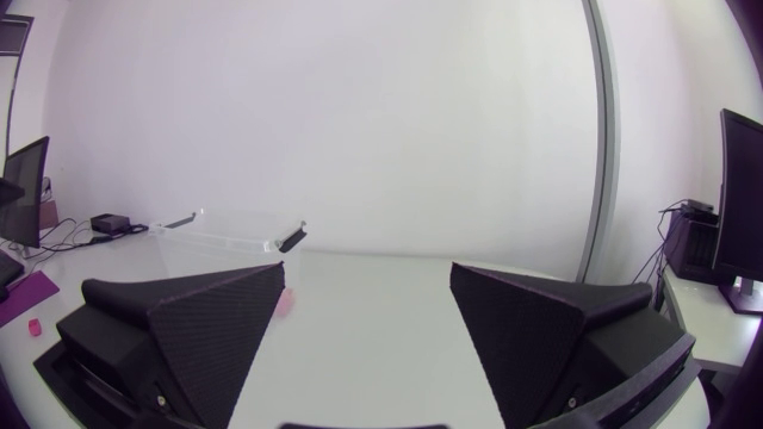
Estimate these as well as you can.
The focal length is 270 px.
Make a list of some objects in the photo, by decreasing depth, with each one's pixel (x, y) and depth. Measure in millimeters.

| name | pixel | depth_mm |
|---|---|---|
| pink object | [285, 304] | 474 |
| clear plastic container | [200, 241] | 364 |

